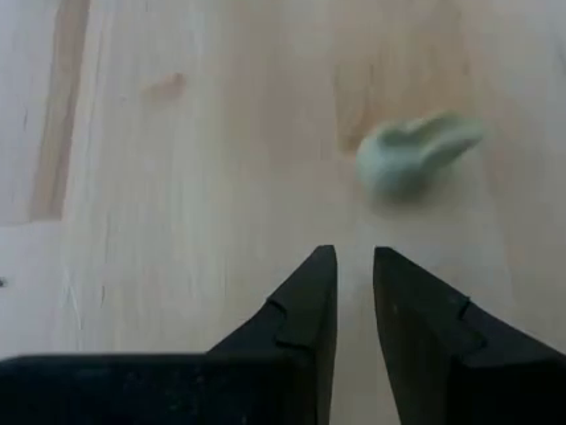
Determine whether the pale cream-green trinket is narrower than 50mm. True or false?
true
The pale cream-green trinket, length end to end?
approximately 35mm
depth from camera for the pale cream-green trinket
approximately 126mm
